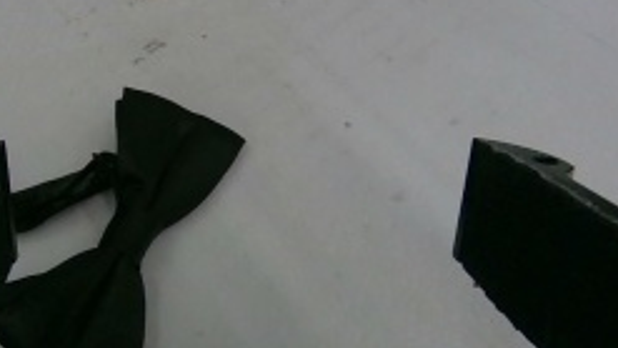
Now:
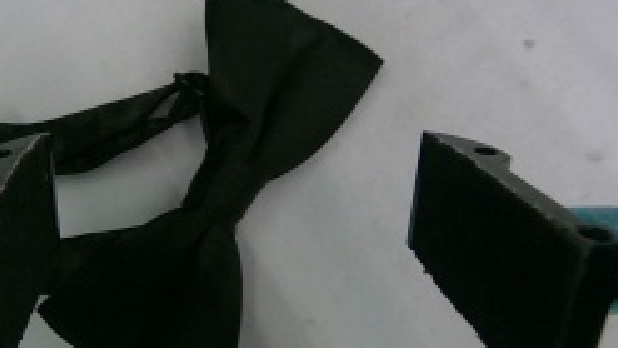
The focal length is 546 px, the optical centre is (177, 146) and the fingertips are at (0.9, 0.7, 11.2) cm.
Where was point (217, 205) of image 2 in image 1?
[123, 240]
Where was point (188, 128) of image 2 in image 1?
[105, 198]
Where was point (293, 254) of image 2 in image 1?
[186, 283]
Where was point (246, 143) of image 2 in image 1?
[145, 198]
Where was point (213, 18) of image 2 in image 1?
[121, 116]
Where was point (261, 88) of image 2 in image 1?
[156, 161]
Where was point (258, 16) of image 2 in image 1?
[153, 112]
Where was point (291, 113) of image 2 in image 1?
[178, 176]
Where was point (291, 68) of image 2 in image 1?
[179, 147]
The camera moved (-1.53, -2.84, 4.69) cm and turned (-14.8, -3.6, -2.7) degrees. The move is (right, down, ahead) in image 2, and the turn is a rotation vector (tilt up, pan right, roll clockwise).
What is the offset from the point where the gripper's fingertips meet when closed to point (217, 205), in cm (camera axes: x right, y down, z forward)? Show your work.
Same point in image 1: (123, 240)
Lens distortion: small
Corrected for the turn = (123, 240) rotated by (14.8, 3.6, 2.7) degrees = (157, 96)
Parallax in y = 96 - 205 = -109 px
Pixels from centre = 96 - 146 = -50 px
Depth = (focal length * move down - pixels from centre * move ahead) / parallax = (546 * (-2.84) - (-50) * 4.69) / (-109) = (-1550.64 - (-234.5)) / (-109) = -1316.14 / (-109) = 12.1 cm
Right of the camera = (x - centre x) * depth / focal length = (217 - 177) * 12.1 / 546 = 0.9 cm
Down from the camera = (y - centre y) * depth / focal length = (205 - 146) * 12.1 / 546 = 1.3 cm
Offset = (right, down, depth) - fingertips = (0.9, 1.3, 12.1) - (0.9, 0.7, 11.2) = (0.0, 0.6, 0.9) cm
Would the fingertips close on that exact spot? maybe
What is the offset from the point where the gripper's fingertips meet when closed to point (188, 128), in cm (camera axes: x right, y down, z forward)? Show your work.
Same point in image 1: (105, 198)
Lens distortion: small
Corrected for the turn = (105, 198) rotated by (14.8, 3.6, 2.7) degrees = (140, 53)
Parallax in y = 53 - 128 = -75 px
Pixels from centre = 53 - 146 = -93 px
Depth = (focal length * move down - pixels from centre * move ahead) / parallax = (546 * (-2.84) - (-93) * 4.69) / (-75) = (-1550.64 - (-436.17)) / (-75) = -1114.47 / (-75) = 14.9 cm
Right of the camera = (x - centre x) * depth / focal length = (188 - 177) * 14.9 / 546 = 0.3 cm
Down from the camera = (y - centre y) * depth / focal length = (128 - 146) * 14.9 / 546 = -0.5 cm
Offset = (right, down, depth) - fingertips = (0.3, -0.5, 14.9) - (0.9, 0.7, 11.2) = (-0.6, -1.2, 3.7) cm
Would the fingertips close on that exact spot? no
